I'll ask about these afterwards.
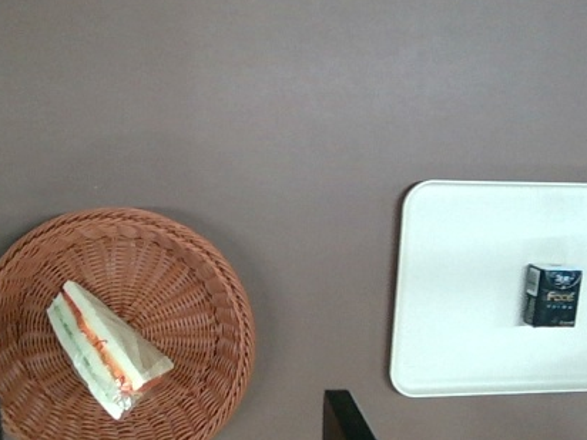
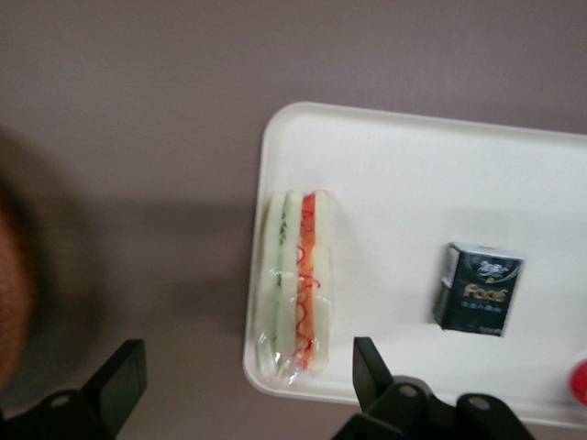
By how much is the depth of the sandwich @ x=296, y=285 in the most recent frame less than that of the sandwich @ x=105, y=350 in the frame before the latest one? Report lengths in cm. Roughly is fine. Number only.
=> 28
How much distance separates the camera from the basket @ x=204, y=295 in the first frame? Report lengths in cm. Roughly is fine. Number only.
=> 61
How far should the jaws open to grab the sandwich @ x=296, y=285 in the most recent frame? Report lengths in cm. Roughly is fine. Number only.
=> 5
